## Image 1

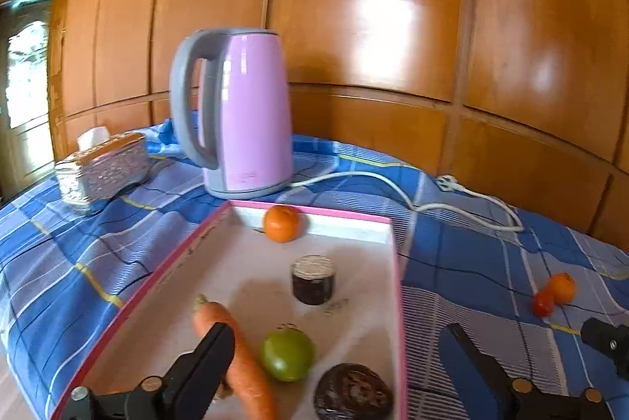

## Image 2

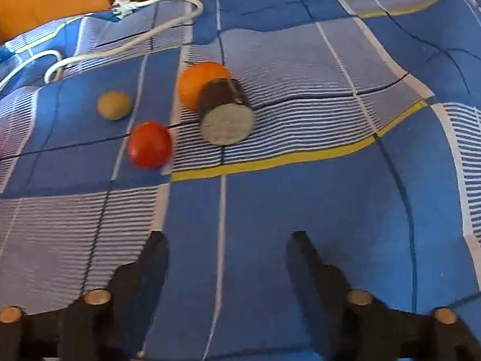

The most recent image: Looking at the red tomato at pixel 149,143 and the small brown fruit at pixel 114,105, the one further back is the small brown fruit.
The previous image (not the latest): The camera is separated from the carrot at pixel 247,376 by 5.6 inches.
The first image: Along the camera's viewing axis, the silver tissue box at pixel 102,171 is 13.2 inches out.
